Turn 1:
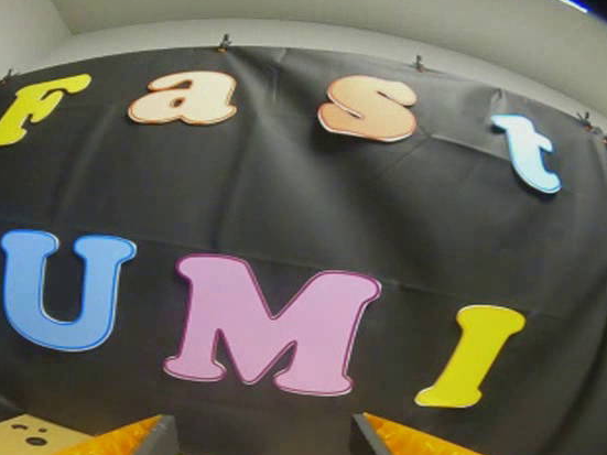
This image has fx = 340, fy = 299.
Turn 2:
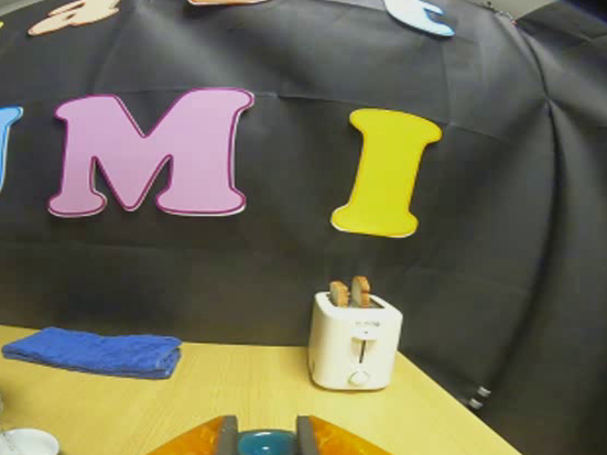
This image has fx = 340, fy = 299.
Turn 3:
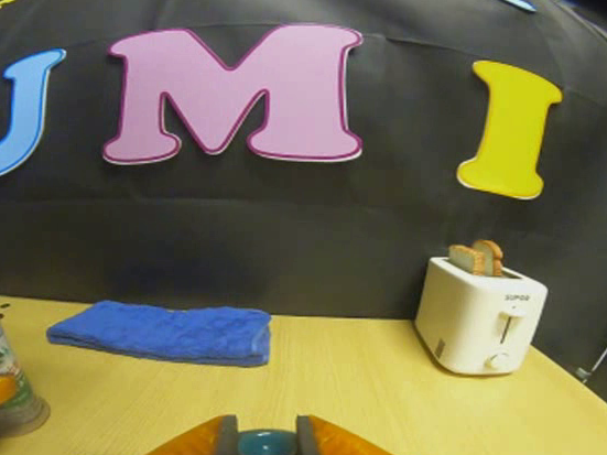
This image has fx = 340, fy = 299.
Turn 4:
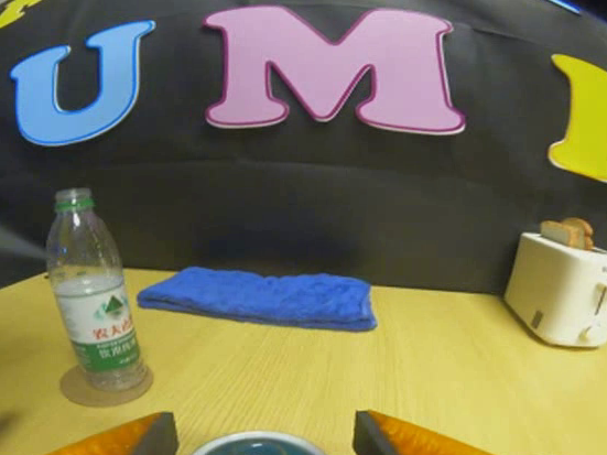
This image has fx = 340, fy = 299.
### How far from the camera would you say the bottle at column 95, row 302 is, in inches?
7.9 inches

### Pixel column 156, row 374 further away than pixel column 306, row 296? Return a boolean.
false

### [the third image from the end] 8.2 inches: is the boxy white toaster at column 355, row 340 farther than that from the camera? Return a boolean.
true

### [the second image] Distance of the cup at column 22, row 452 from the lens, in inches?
6.0 inches

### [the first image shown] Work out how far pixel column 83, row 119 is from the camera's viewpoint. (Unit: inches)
23.6 inches

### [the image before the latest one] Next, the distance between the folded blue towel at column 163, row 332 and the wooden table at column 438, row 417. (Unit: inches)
15.4 inches

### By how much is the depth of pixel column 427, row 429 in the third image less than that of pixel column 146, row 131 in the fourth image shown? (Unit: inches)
8.9 inches

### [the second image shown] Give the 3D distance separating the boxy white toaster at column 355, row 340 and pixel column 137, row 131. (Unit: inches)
20.5 inches

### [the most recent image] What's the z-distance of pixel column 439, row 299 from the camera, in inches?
20.0 inches

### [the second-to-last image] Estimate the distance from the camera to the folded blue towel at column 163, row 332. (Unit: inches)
16.9 inches

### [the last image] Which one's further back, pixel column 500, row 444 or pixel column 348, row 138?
pixel column 348, row 138

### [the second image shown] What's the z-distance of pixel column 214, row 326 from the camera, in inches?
23.5 inches

